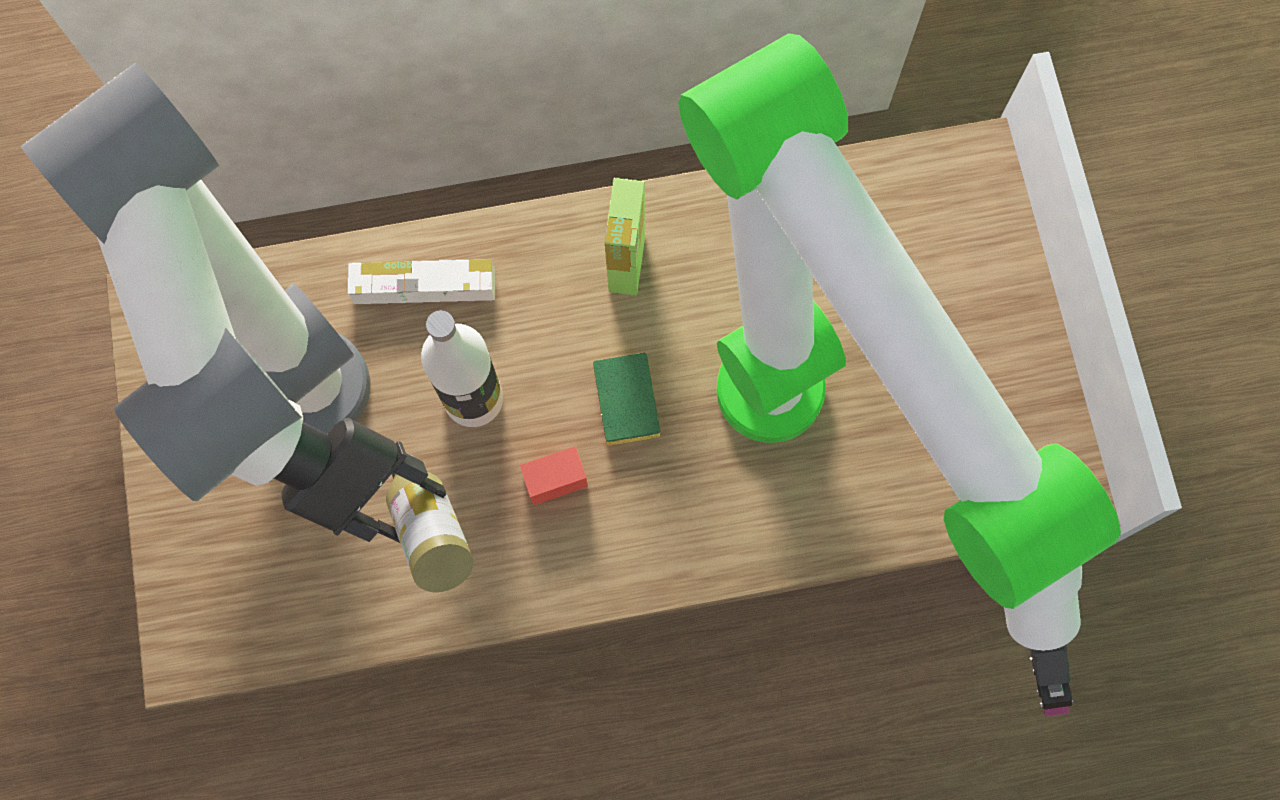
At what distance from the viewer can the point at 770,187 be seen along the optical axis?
1247 mm

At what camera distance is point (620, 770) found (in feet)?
7.623

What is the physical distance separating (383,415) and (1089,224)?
903 mm

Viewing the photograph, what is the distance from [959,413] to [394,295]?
0.854 m

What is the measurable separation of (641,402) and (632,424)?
0.031 metres

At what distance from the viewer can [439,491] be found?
4.643ft

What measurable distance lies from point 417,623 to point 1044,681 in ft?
2.513

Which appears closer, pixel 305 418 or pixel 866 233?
pixel 866 233

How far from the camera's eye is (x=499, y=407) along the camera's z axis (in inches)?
71.39

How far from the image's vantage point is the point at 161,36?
1.973 meters

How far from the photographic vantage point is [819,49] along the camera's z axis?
2361 mm

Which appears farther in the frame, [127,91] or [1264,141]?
[1264,141]

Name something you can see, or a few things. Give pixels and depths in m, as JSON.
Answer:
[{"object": "box", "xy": [421, 281], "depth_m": 1.827}, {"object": "bottle", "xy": [429, 535], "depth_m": 1.366}]

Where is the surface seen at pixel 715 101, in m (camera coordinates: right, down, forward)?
(0.064, -0.254, 1.221)

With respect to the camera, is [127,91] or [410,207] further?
[410,207]

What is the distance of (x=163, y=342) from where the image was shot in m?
1.227

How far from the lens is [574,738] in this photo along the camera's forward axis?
2.337 m

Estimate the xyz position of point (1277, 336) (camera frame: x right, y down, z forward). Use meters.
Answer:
(1.118, -0.111, 2.511)
